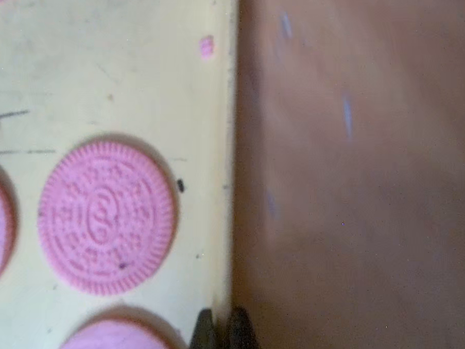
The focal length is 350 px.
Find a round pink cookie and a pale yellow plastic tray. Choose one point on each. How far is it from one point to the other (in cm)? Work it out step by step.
Round pink cookie: at (104, 207), depth ≈ 10.3 cm
Pale yellow plastic tray: at (42, 72), depth ≈ 11.0 cm
Difference in the image plane ≈ 4.5 cm
Depth difference = 11.0 − 10.3 = 0.7 cm
Total distance = √(difference in the image plane² + depth difference²) = √(4.5² + 0.7²) = 4.6 cm
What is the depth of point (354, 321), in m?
0.094
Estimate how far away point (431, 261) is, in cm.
9.3
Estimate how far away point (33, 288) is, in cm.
10.5
